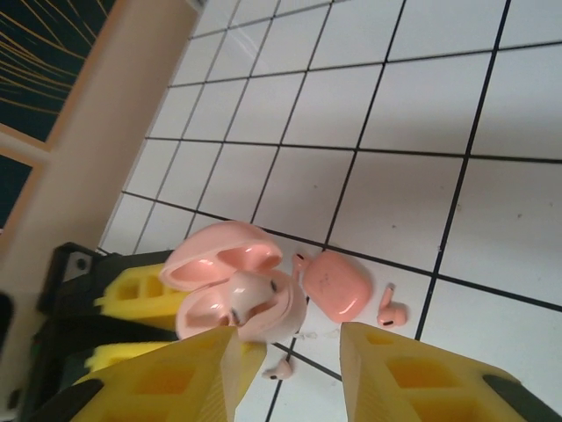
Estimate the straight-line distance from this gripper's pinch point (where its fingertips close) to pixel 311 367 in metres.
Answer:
0.224

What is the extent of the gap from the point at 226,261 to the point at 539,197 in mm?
234

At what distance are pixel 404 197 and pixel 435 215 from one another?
0.031 meters

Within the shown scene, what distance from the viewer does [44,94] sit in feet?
1.772

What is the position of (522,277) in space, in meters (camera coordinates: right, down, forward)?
(0.163, 0.042, 0.232)

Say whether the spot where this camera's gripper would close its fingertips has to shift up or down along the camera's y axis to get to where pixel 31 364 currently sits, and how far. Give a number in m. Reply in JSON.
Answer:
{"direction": "down", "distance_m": 0.028}

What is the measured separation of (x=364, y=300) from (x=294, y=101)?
9.87 inches

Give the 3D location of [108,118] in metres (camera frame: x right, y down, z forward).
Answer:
(-0.306, -0.171, 0.611)

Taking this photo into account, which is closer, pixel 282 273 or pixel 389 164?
pixel 282 273

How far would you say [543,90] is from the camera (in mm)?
262

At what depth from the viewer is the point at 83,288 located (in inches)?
5.93

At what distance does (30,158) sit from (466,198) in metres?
0.607

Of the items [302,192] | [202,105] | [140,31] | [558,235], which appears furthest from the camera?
[140,31]

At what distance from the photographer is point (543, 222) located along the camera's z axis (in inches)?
9.24

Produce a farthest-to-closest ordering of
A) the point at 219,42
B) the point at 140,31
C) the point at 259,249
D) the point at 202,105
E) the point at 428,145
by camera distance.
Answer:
the point at 140,31 > the point at 219,42 > the point at 202,105 > the point at 428,145 > the point at 259,249

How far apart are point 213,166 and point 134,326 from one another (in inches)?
13.11

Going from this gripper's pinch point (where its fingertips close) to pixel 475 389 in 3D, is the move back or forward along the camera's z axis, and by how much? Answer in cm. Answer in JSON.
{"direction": "back", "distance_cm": 3.5}

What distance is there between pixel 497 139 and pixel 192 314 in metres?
0.264

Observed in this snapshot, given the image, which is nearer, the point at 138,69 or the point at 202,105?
the point at 202,105

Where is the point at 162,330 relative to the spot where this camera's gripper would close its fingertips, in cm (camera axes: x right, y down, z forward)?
(-5.4, 1.6, 5.9)

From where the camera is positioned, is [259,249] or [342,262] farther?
[342,262]

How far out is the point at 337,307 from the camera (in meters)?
0.282

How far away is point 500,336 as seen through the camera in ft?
0.748

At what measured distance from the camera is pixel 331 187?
344 millimetres

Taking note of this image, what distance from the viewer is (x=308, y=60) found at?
42.4cm

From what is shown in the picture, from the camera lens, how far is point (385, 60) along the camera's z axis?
36.0 cm

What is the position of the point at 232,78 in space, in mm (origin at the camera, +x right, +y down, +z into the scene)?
(-71, -198, 505)
